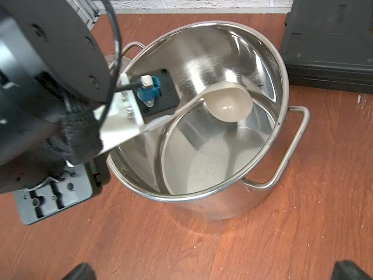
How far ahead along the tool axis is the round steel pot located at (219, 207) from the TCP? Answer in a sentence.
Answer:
The fingertips would come level with the round steel pot located at (219, 207) after a forward move of 7.8 in.
